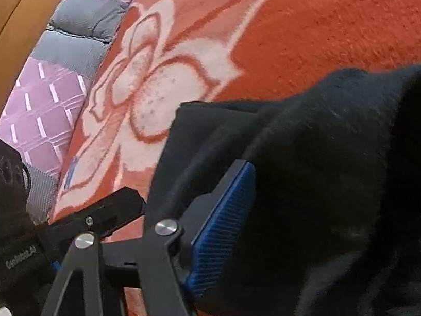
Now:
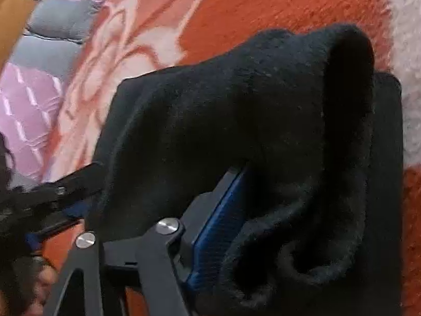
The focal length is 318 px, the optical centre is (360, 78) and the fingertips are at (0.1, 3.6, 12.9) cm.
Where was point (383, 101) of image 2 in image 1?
out of view
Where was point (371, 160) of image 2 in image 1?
out of view
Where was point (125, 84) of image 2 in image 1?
[186, 112]
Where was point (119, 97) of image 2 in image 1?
[180, 125]
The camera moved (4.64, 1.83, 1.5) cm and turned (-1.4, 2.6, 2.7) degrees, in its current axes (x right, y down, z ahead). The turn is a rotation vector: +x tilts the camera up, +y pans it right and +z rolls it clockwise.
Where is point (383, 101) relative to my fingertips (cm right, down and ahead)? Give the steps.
Same point in image 1: out of view, so can't triangulate
Depth ≈ 16.0 cm
Right of the camera = (x - centre x) × depth / focal length = (383 - 360) × 16.0 / 318 = 1.2 cm
Down from the camera = (y - centre y) × depth / focal length = (101 - 78) × 16.0 / 318 = 1.2 cm
Offset = (right, down, depth) - fingertips = (1.2, 1.2, 16.0) - (0.1, 3.6, 12.9) = (1.1, -2.4, 3.1) cm
Between the fingers? no
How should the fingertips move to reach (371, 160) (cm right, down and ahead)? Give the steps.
Same point in image 1: out of view, so can't triangulate
Depth ≈ 14.4 cm
Right of the camera = (x - centre x) × depth / focal length = (371 - 360) × 14.4 / 318 = 0.5 cm
Down from the camera = (y - centre y) × depth / focal length = (160 - 78) × 14.4 / 318 = 3.7 cm
Offset = (right, down, depth) - fingertips = (0.5, 3.7, 14.4) - (0.1, 3.6, 12.9) = (0.4, 0.1, 1.5) cm
Between the fingers? maybe
